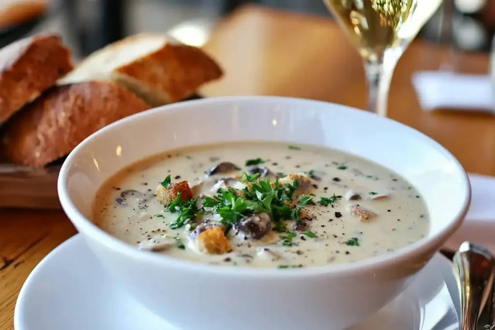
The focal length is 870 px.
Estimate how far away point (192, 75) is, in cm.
56.0
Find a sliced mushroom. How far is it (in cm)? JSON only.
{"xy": [156, 245], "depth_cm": 36.1}
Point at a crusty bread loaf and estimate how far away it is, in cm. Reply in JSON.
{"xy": [148, 67], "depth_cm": 54.3}
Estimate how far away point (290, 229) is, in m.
0.38
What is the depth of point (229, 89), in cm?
64.0
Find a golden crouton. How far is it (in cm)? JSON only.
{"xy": [212, 241], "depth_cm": 35.4}
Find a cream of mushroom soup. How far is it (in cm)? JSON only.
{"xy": [261, 206], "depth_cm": 38.0}
